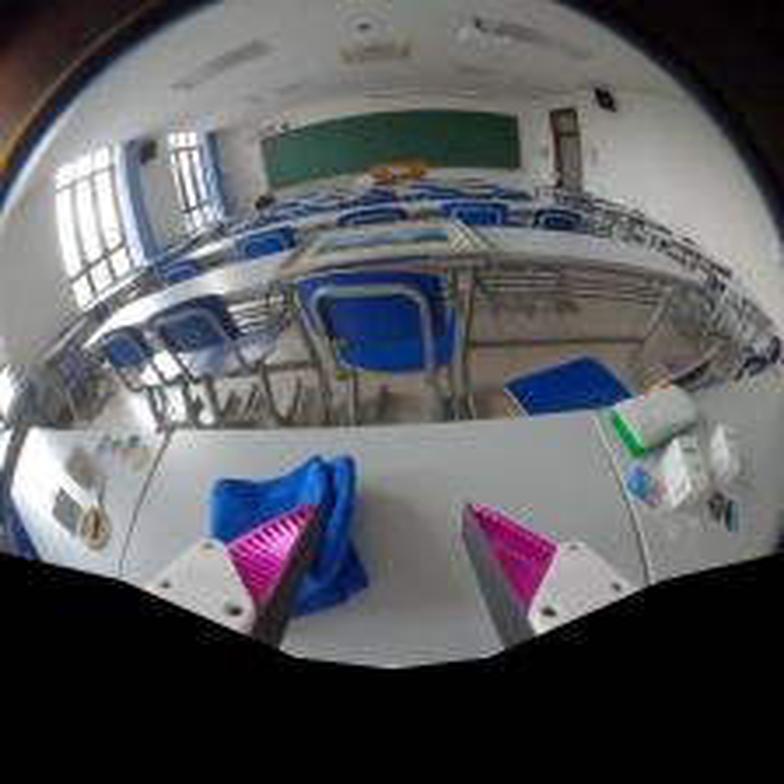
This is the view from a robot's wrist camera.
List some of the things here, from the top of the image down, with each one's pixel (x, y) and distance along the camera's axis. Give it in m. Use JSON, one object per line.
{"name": "green chalkboard", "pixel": [435, 138], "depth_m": 4.524}
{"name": "blue chair", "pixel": [386, 215], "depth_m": 1.419}
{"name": "blue chair", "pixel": [491, 215], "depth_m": 1.450}
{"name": "blue chair", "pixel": [544, 218], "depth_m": 1.399}
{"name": "framed picture", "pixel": [418, 239], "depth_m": 0.901}
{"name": "blue chair", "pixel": [278, 239], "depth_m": 1.543}
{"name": "blue chair", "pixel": [183, 271], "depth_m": 1.512}
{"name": "blue chair", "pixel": [369, 320], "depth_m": 0.753}
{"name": "blue chair", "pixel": [204, 341], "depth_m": 0.906}
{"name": "blue chair", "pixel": [575, 386], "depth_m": 0.818}
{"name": "blue cloth", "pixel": [313, 484], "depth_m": 0.258}

